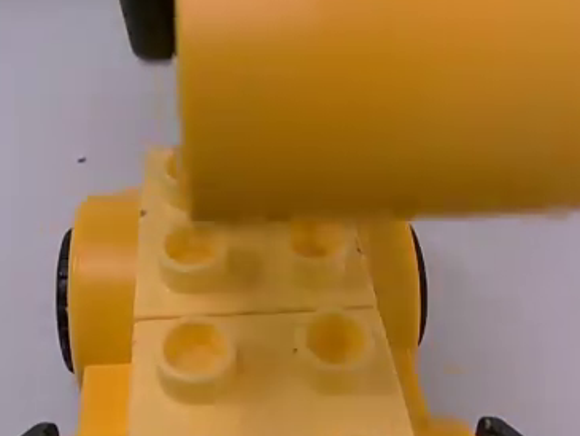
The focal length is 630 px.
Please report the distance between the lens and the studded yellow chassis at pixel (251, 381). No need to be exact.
7 centimetres from the camera.
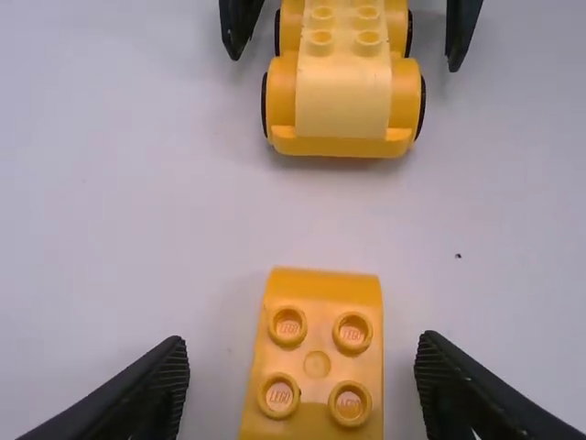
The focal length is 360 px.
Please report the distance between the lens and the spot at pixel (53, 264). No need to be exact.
12 centimetres from the camera.
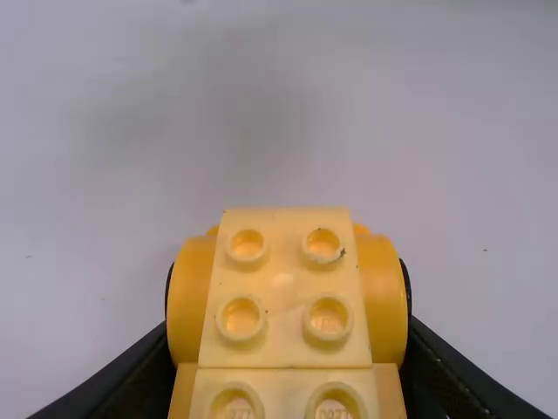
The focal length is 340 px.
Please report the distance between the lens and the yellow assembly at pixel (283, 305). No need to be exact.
6 centimetres from the camera.
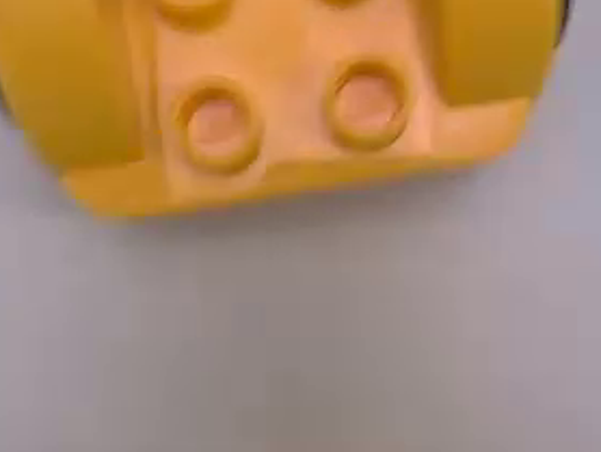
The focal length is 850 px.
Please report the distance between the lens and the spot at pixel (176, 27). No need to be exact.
9 centimetres from the camera.
